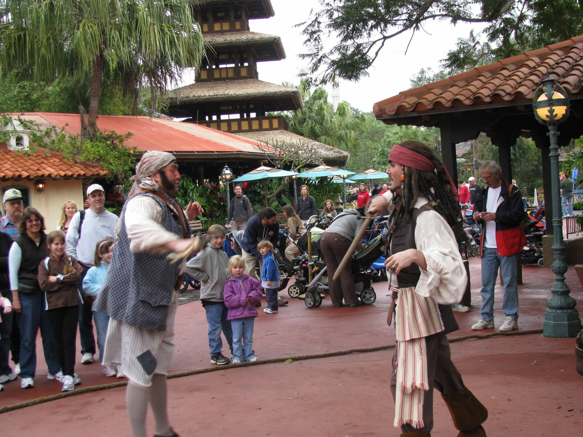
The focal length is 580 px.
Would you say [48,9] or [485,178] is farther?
[48,9]

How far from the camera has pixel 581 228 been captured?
11453 mm

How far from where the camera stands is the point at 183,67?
18766mm

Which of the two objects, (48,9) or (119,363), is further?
(48,9)

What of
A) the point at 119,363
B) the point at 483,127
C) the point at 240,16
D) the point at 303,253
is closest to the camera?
the point at 119,363

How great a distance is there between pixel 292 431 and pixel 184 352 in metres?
2.90

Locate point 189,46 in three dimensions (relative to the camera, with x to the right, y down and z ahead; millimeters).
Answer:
(-3294, -5534, 18797)

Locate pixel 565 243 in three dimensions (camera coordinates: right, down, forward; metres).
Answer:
(5.61, 0.52, 11.95)

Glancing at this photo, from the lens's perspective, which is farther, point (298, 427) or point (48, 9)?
point (48, 9)

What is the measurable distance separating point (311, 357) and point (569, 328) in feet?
9.21

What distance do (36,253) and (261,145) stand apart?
19.6 meters

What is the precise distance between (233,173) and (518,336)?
19580 millimetres

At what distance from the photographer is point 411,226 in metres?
3.22

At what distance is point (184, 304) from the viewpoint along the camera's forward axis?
10148 millimetres

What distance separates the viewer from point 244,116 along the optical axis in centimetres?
3225

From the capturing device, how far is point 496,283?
34.8 ft

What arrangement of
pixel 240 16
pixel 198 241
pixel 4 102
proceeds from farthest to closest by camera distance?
pixel 240 16 → pixel 4 102 → pixel 198 241

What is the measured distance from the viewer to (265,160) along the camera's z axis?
24.5m

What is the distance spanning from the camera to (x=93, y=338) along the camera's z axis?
21.5 ft

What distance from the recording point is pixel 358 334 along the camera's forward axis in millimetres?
7094

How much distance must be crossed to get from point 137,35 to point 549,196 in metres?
12.4

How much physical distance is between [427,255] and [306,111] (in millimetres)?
40642

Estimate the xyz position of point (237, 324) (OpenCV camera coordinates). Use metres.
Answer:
(-0.56, 1.10, 6.07)
